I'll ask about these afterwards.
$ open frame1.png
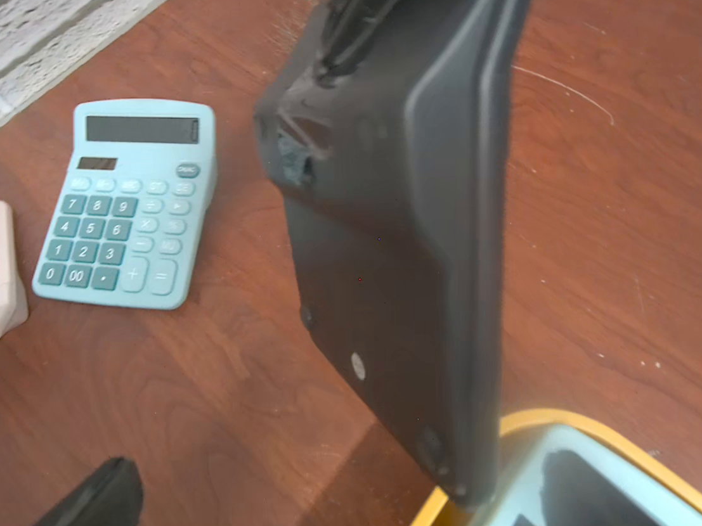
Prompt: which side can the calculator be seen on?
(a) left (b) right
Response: a

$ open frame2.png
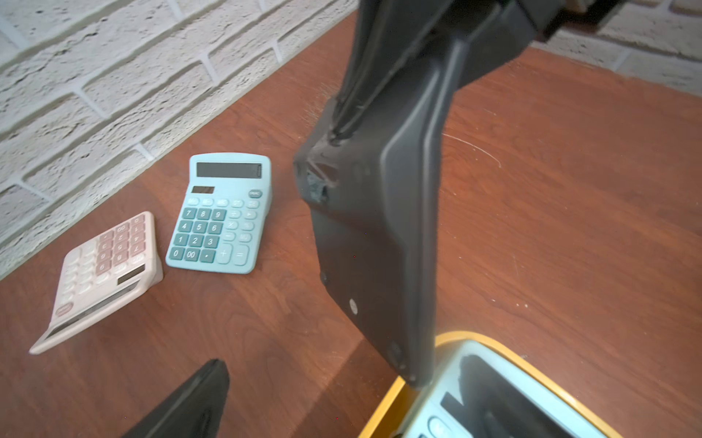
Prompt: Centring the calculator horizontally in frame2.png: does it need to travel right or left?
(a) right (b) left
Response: a

